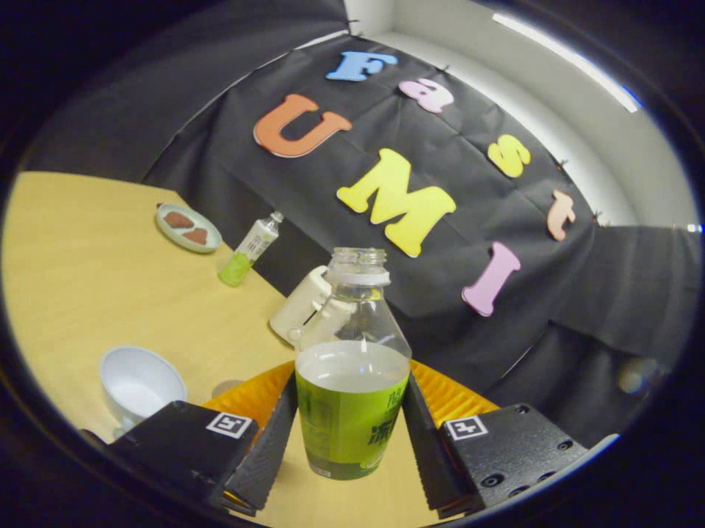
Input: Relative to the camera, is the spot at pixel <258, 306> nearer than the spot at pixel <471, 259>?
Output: yes
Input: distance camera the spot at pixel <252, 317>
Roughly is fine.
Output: roughly 49 centimeters
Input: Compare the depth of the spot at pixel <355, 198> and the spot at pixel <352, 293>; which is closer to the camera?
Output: the spot at pixel <352, 293>
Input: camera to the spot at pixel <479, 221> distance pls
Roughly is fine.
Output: roughly 78 centimeters
